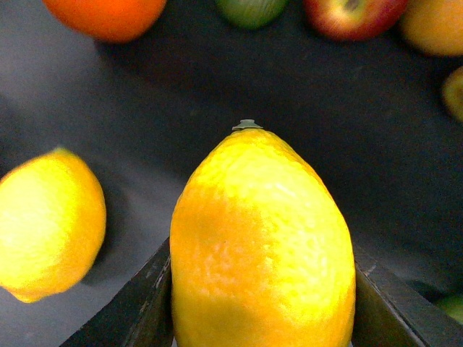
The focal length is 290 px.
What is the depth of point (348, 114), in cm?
24.6
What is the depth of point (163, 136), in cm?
24.3
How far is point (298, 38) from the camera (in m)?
0.252
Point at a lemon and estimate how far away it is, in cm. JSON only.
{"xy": [264, 246], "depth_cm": 6.6}
